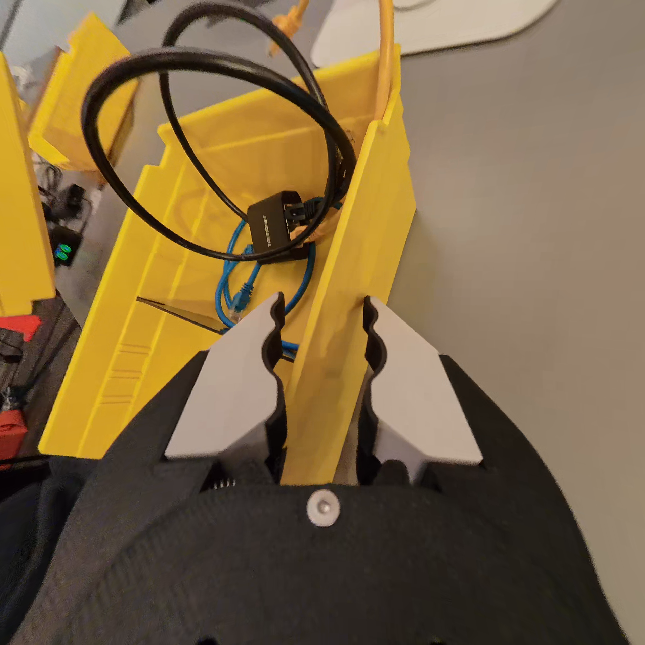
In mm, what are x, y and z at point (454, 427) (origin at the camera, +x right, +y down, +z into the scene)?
(33, 27, 68)

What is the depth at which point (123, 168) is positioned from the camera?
553 mm

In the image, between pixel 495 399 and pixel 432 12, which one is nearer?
pixel 495 399

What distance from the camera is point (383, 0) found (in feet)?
0.371

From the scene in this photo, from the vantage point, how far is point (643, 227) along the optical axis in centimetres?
13.9

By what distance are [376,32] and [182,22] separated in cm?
22.0

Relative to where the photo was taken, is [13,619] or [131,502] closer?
[131,502]

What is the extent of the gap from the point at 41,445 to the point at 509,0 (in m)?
0.469

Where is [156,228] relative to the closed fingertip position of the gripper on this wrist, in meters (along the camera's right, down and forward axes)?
(-0.107, -0.046, 0.021)

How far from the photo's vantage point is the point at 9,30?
9.792 feet

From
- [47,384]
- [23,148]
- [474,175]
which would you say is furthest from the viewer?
[47,384]

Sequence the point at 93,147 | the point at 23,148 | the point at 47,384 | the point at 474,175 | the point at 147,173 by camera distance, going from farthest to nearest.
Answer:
1. the point at 47,384
2. the point at 23,148
3. the point at 147,173
4. the point at 474,175
5. the point at 93,147

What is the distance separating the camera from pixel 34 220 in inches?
12.87

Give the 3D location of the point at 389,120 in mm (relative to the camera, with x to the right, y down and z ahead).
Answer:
(31, -95, 127)

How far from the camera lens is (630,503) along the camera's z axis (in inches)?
4.77

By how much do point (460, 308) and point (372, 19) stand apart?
306 mm

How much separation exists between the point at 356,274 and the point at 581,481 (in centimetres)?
14.8

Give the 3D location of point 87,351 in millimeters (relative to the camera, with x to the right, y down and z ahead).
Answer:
(-181, 22, 209)

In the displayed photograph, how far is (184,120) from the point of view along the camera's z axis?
0.200 m

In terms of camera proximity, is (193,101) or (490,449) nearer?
(490,449)

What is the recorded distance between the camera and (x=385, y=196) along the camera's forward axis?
0.476ft

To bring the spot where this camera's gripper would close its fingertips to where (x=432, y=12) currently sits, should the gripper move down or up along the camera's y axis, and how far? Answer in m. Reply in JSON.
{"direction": "up", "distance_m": 0.251}

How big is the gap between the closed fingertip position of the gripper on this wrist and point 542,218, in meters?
0.140

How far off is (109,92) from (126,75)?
1.3 cm

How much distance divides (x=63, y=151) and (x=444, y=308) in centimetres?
82.7

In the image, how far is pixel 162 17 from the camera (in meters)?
0.642

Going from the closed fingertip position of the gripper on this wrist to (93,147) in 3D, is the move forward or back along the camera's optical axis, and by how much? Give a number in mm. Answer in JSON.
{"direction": "back", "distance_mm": 24}
